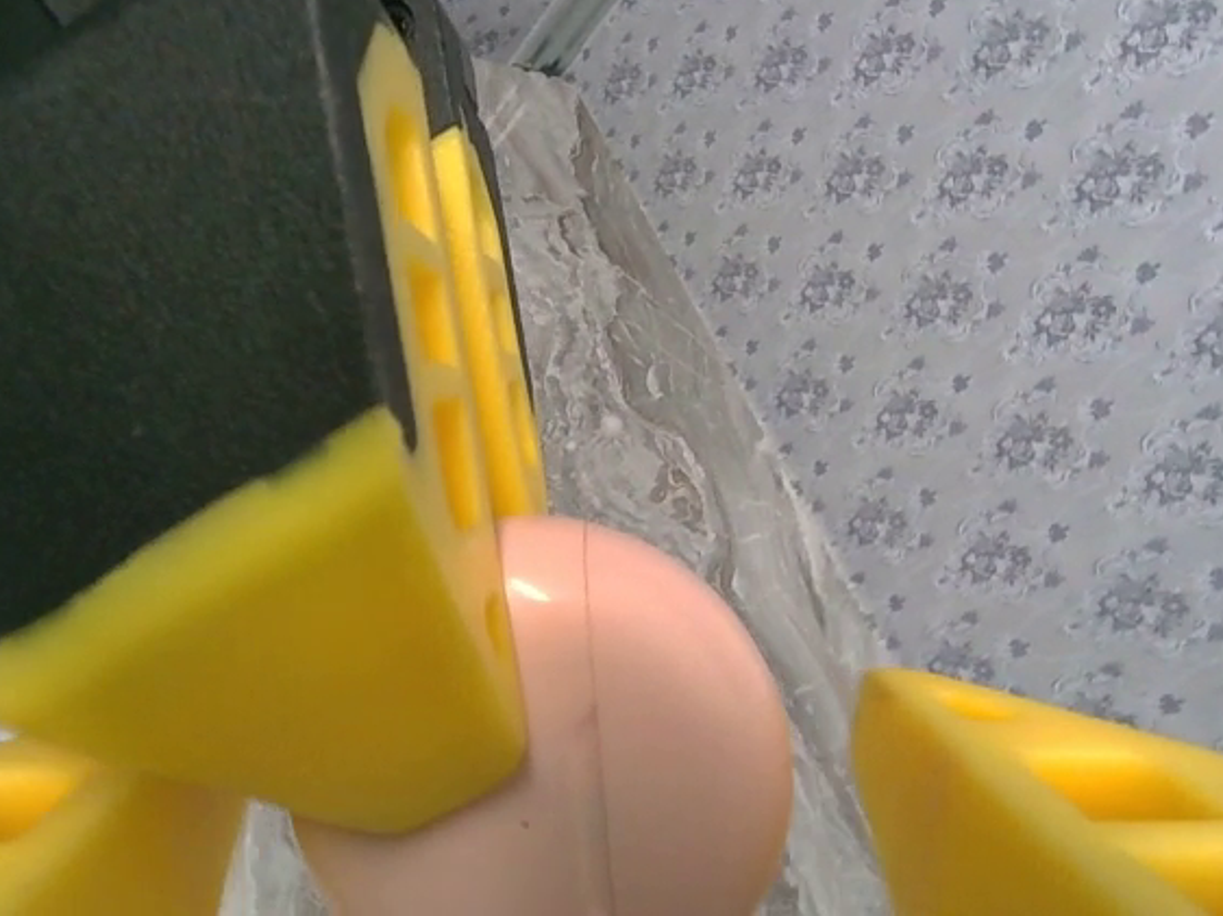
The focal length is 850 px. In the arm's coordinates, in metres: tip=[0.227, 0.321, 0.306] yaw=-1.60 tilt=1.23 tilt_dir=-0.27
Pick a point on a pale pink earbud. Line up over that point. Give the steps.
Pale pink earbud: at (647, 806)
Where the gripper would land: (550, 716)
Gap right in the picture ≈ -0.001 m
Gap up in the picture ≈ -0.013 m
Picture right, in the arm's axes = (cos(yaw), sin(yaw)) = (cos(-1.60), sin(-1.60)) = (-0.029, -1.000)
Picture up, in the arm's axes = (-sin(yaw), cos(yaw)) = (1.000, -0.029)
Move = gap right × picture right + gap up × picture up = -0.001 × (-0.029, -1.000) + (-0.013) × (1.000, -0.029) = (-0.013, 0.001) m
New position = tip + move = (0.227, 0.321) + (-0.013, 0.001) = (0.214, 0.322) m
Length of the move = √((-0.013)² + 0.001²) = 0.013 m
Lined up to begin with (within 0.02 m)? 0.013 < 0.02, so yes
